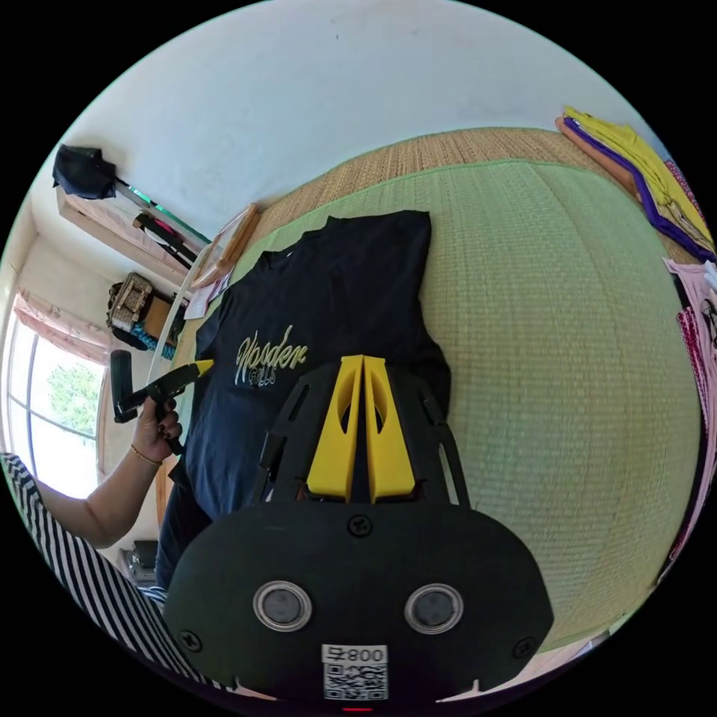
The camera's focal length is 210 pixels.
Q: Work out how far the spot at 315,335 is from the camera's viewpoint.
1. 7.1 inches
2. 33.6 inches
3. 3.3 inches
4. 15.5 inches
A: 4
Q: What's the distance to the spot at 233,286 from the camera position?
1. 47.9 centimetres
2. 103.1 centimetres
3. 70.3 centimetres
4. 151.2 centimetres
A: 3
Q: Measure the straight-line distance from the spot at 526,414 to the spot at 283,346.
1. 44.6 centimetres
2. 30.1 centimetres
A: 1
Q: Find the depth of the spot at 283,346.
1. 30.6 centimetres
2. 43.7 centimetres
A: 2
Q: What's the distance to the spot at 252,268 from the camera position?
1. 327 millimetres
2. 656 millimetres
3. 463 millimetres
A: 2
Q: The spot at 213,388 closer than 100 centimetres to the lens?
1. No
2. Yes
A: 2
